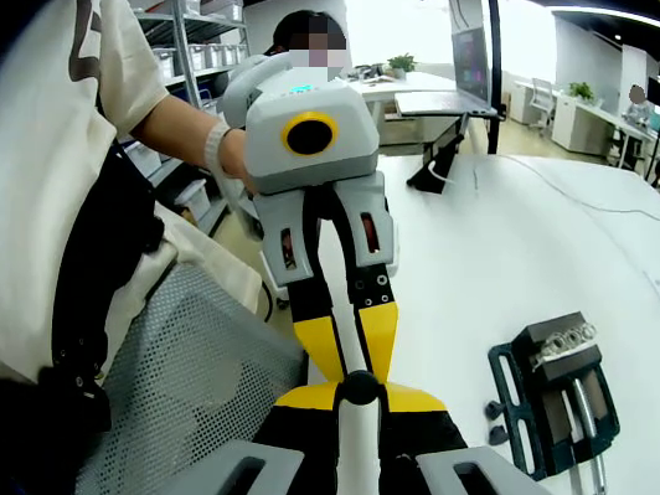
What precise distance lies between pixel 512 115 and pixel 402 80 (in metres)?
2.438

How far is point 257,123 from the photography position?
11.1cm

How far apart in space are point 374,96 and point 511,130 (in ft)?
8.986

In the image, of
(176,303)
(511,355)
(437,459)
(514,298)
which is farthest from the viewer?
(514,298)

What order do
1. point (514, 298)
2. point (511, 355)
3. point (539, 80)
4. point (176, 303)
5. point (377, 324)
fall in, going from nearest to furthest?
point (377, 324)
point (176, 303)
point (511, 355)
point (514, 298)
point (539, 80)

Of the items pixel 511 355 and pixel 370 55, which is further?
pixel 370 55

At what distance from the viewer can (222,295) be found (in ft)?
0.698

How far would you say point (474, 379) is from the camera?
200 mm

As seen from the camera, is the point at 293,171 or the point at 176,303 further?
the point at 176,303

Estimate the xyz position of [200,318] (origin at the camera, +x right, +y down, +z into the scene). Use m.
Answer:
(-0.105, 0.055, 0.188)

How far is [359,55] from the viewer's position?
3558 millimetres

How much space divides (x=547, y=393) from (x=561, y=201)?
1.421 feet

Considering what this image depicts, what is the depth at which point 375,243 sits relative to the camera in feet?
0.478

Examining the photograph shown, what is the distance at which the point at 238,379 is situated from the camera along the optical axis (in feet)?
0.658

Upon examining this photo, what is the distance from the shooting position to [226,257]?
9.92 inches

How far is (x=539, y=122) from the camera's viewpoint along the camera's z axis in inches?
115.73

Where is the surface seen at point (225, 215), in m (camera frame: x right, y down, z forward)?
(-0.898, -0.277, 2.118)

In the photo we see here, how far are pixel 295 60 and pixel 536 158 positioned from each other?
733 millimetres

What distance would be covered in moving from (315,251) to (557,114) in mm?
4203

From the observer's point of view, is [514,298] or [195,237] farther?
[514,298]

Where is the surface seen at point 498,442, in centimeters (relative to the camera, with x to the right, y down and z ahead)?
(13.8, 16.6, 14.3)

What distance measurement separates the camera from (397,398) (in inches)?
3.39

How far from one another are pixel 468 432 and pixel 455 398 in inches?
1.42
